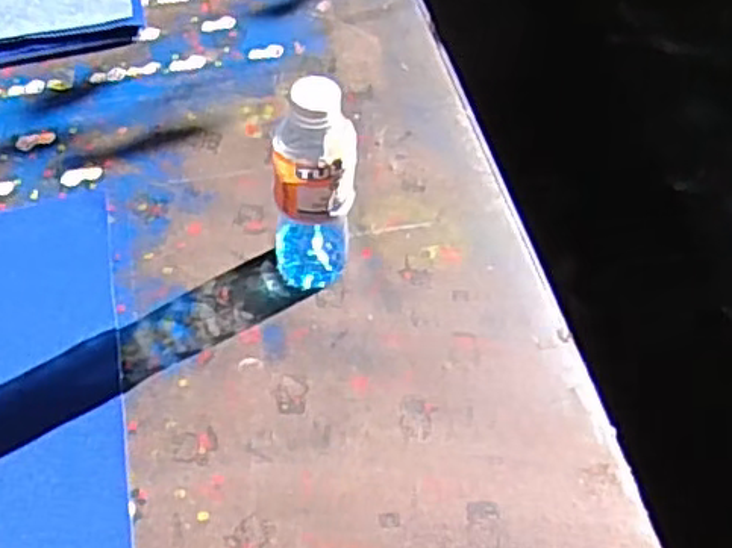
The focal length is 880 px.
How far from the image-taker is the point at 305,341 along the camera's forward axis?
2.198 ft

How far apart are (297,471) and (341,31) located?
477 mm

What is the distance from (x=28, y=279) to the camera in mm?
694

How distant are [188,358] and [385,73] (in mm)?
360

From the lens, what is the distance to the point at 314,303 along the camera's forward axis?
69.1cm

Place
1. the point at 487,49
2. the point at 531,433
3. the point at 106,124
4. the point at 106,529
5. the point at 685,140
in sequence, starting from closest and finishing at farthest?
1. the point at 106,529
2. the point at 531,433
3. the point at 106,124
4. the point at 685,140
5. the point at 487,49

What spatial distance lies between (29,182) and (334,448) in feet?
1.20

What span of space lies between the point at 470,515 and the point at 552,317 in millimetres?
187

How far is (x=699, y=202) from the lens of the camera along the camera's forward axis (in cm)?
162.8

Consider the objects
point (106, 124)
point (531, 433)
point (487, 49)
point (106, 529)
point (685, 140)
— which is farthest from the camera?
point (487, 49)

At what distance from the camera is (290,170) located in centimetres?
59.0

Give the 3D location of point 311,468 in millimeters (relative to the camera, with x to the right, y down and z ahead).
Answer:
(-38, 135, 611)

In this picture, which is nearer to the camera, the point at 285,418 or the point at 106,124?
the point at 285,418

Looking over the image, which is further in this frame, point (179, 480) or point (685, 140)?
point (685, 140)

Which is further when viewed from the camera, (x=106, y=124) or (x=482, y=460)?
(x=106, y=124)

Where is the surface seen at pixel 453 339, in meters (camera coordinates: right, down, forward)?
(0.066, 0.050, 0.679)

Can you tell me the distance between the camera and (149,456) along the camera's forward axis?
61.0 centimetres

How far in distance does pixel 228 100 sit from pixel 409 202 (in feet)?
0.67

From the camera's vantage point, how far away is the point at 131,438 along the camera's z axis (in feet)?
2.02

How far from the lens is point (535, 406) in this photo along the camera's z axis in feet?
2.16

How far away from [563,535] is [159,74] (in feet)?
1.80

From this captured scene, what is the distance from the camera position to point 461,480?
0.62 meters

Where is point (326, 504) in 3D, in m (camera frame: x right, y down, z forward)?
(-0.027, 0.156, 0.597)
